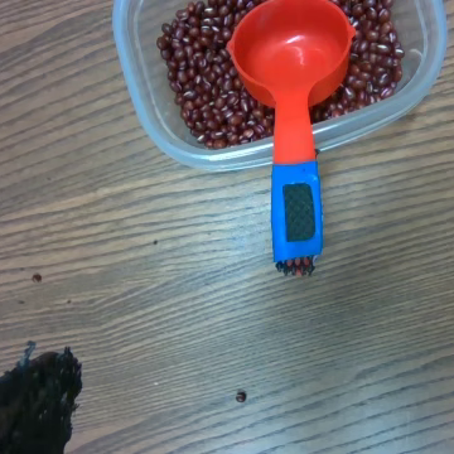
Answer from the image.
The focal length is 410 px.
What horizontal-and-vertical displacement aligns the gripper with the bowl seen at (143, 69) (centimetres)? Reply in plain English. 7.3cm left and 5.7cm up in the end effector's frame.
Would the bowl seen at (143, 69) remain out ahead of the end effector after it moves 20cm forward? (Y/N) N
The scoop seen at (289, 44): lateral and vertical shift needed to align the TCP (centimetres)? Reply in plain English. 0.3cm right and 6.8cm up.
What distance along the pointing axis separates the jaws from the scoop seen at (289, 44) (centimetres)? Reply in plain English. Still 19.3cm.
